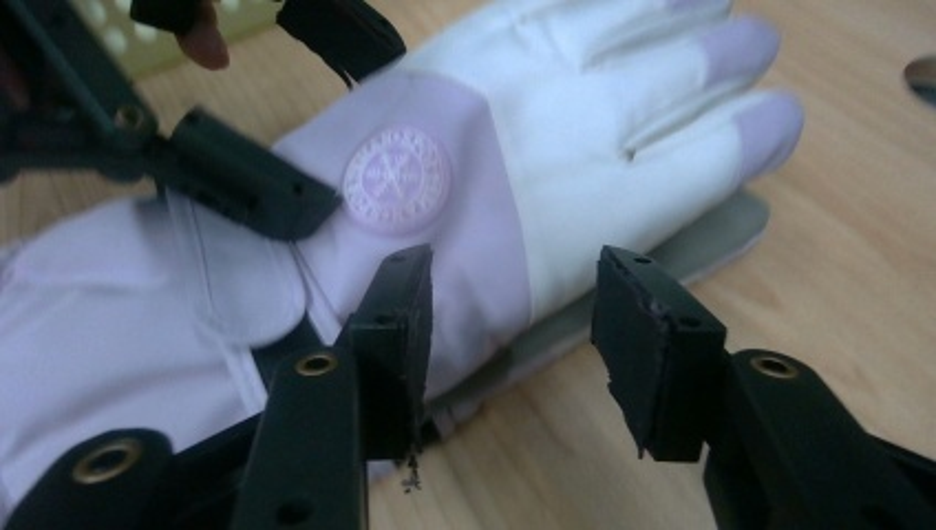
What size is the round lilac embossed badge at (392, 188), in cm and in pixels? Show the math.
True size ≈ 2.7 cm
Edge pixels: (368, 225), (427, 137)
Size in pixels = sqrt((427 - 368)^2 + (225 - 137)^2) = 106 px
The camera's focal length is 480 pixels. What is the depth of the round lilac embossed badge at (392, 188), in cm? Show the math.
Depth = focal length * true size / size in pixels = 480 * 2.7 / 106 = 12.2 cm
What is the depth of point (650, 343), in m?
0.08
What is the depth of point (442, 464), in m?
0.15
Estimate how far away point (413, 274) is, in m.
0.09
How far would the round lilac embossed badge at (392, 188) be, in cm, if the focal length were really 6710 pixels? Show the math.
Depth = focal length * true size / size in pixels = 6710 * 2.7 / 106 = 170.9 cm
